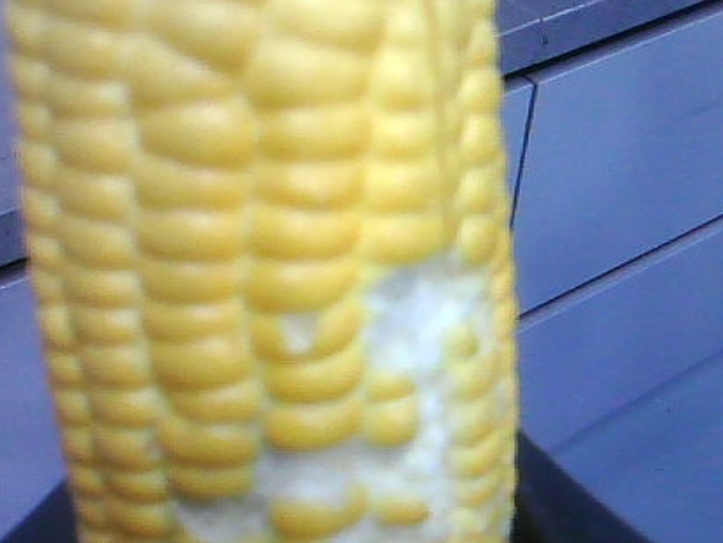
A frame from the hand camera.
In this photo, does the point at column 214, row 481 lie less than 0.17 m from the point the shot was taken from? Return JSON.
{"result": true}

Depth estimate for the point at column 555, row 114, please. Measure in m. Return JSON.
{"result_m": 0.823}

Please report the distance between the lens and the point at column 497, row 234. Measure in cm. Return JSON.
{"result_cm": 8.4}

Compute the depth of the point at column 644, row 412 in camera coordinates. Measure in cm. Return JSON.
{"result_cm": 147.9}

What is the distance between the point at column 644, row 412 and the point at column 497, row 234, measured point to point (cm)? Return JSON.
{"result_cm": 148.6}

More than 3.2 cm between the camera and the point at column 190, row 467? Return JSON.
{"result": true}

